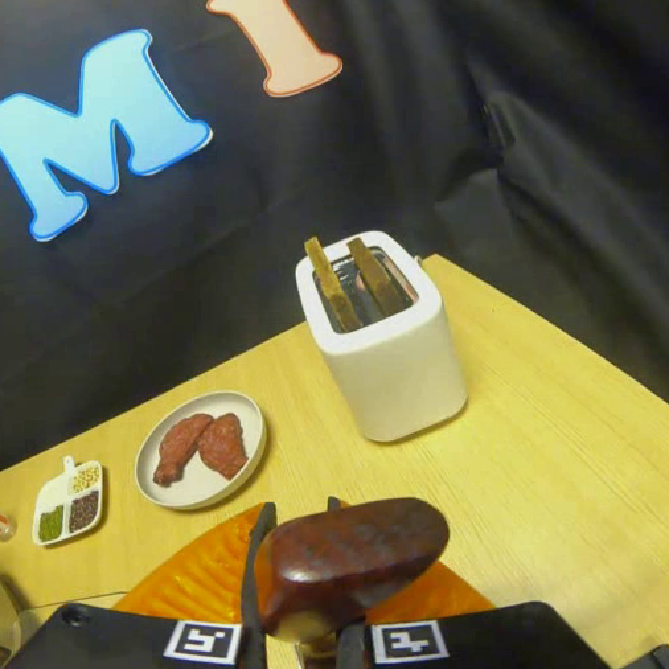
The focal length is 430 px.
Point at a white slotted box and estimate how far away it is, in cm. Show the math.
Position in the image: (384, 356)
Edges: (321, 352), (445, 309)
Apparent span = sqrt((445 - 321)^2 + (352 - 309)^2) = 131 px
Actual span: about 11.5 cm
Depth = focal length * actual span / apparent span = 430 * 11.5 / 131 = 37.7 cm
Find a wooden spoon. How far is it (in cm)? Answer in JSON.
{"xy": [352, 554], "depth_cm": 6.6}
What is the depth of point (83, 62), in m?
0.515
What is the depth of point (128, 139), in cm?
60.8
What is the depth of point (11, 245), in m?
0.603
